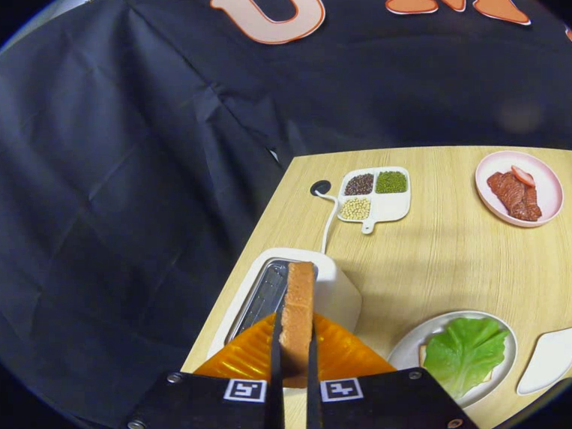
closer to camera (the white toaster @ (333, 288) vs the point at (181, 49)): the white toaster @ (333, 288)
line length the point at (392, 243) to the white plate @ (408, 352): 9.1 inches
closer one (the point at (265, 85), the white plate @ (408, 352)): the white plate @ (408, 352)
larger camera distance the point at (331, 47) or the point at (392, 243): the point at (331, 47)
the point at (422, 215) camera depth: 17.0 inches
lens-to-point at (380, 259) distance: 16.5 inches
the point at (378, 196) range from camera: 19.6 inches
